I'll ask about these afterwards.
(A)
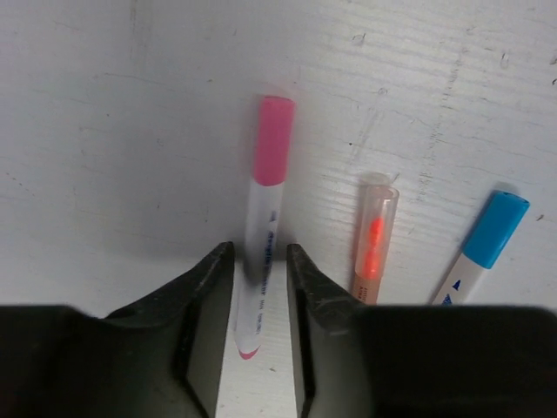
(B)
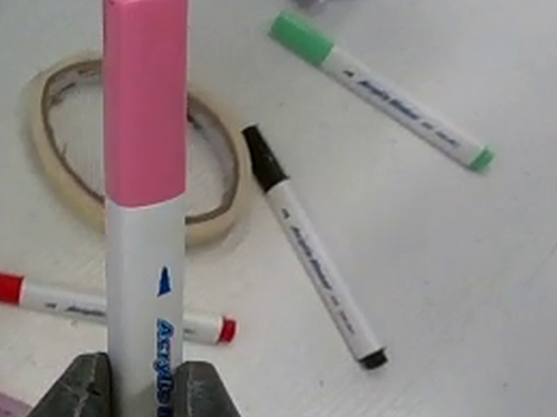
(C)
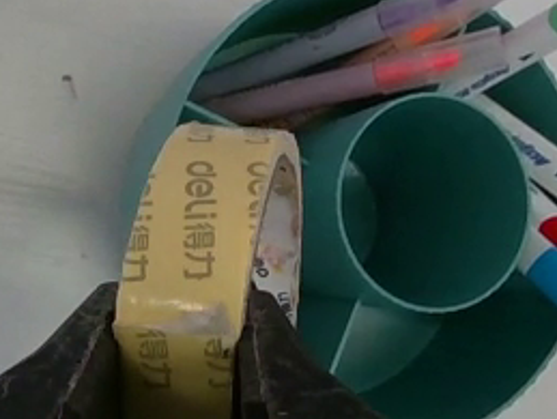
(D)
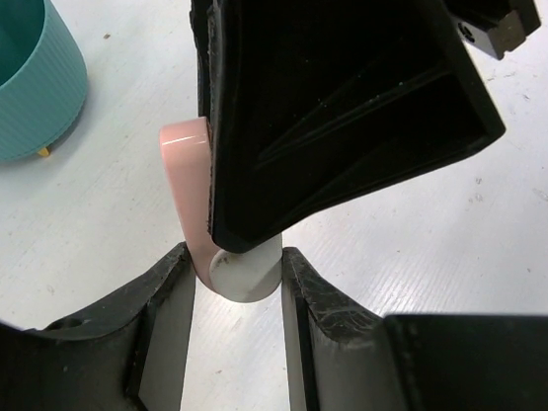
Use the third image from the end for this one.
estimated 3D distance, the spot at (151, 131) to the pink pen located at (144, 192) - 1cm.
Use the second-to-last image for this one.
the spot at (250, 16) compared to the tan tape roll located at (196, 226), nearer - The tan tape roll located at (196, 226).
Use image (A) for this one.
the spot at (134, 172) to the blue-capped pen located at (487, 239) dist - 15cm.
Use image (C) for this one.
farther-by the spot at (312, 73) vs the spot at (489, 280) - 4cm.
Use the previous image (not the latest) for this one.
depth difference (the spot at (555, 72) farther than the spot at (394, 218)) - 9cm.
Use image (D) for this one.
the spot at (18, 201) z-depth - 33cm.
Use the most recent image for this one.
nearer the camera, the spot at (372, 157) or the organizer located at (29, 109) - The spot at (372, 157).
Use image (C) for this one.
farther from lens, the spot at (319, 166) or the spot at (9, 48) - The spot at (9, 48).
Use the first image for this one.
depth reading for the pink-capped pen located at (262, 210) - 13cm.
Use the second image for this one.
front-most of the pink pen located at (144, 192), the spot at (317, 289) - The pink pen located at (144, 192).
